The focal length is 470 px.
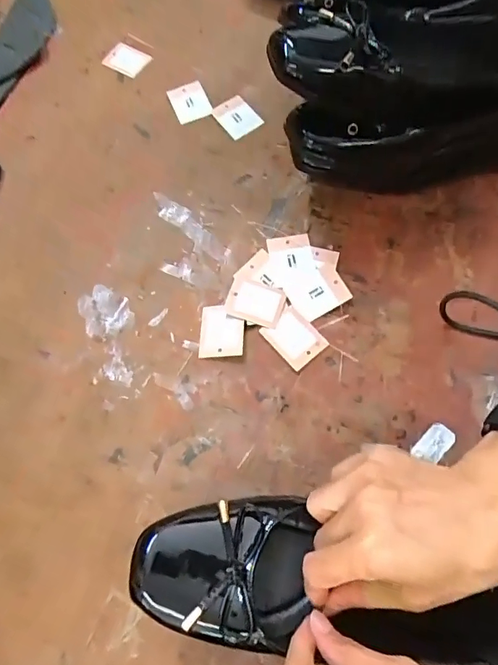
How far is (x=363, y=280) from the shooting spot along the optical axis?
0.433 meters

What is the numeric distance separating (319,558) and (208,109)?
0.472 meters

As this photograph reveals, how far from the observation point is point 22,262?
0.460 m

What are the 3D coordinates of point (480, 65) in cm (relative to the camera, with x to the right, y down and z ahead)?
(20.1, -23.2, 40.5)

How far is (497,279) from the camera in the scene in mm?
414

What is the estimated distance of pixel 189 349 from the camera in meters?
0.413

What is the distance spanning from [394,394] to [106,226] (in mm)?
323

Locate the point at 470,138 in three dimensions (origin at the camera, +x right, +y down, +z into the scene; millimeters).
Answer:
(187, -164, 395)

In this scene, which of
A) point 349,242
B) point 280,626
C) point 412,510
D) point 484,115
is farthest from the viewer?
point 349,242

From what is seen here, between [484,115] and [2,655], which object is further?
[484,115]

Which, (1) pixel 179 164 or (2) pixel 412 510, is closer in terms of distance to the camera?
(2) pixel 412 510

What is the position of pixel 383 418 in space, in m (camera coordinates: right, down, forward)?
(0.110, 0.070, 0.380)

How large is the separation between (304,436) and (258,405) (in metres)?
0.045

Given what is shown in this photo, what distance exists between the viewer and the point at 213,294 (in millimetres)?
435

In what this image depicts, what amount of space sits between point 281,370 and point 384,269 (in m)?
0.138

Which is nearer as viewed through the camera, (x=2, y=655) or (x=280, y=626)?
(x=280, y=626)

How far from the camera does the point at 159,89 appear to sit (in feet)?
1.779

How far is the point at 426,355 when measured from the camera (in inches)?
15.73

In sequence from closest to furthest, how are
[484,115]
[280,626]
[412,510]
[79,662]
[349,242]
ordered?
[412,510], [280,626], [79,662], [484,115], [349,242]

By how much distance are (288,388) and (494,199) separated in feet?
0.934

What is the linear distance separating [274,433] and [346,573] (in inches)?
5.92

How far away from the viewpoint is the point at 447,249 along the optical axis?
0.435 metres

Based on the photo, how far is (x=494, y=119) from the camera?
0.381 m
